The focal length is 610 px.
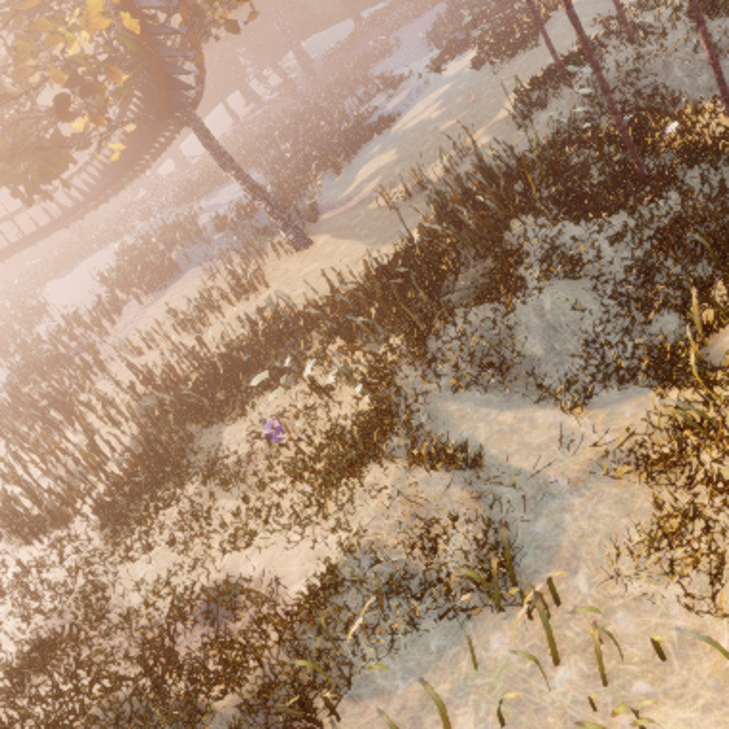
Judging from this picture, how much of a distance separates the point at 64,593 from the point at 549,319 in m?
11.5

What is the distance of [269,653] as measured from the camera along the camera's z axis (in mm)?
8631

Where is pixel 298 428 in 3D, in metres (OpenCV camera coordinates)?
(-1.55, 1.57, 14.31)

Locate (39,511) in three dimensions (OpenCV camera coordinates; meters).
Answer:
(-8.85, 4.06, 16.42)

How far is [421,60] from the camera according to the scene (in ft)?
159

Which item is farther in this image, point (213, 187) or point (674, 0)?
point (213, 187)

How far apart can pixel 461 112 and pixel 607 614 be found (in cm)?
2400

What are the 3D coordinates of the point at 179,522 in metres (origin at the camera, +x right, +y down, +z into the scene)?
(-3.82, 3.31, 12.42)

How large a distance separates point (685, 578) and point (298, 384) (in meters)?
10.6

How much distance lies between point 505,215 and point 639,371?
5.85 m

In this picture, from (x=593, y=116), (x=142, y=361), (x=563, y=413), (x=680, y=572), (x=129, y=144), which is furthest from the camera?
(x=129, y=144)

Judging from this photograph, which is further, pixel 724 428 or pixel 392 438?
pixel 392 438

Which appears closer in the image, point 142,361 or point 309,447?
point 309,447

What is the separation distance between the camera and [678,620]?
7013 millimetres

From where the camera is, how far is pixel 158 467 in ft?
48.6

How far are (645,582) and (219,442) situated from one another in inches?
412

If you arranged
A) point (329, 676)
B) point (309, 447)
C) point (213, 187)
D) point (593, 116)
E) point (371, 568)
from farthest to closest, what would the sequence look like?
1. point (213, 187)
2. point (593, 116)
3. point (309, 447)
4. point (371, 568)
5. point (329, 676)

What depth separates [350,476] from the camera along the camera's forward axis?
34.2ft

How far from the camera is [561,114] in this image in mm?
19831

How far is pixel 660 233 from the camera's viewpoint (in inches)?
512

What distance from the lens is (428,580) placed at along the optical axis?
883 centimetres

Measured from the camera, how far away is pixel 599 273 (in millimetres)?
12963

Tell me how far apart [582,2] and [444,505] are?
2707cm
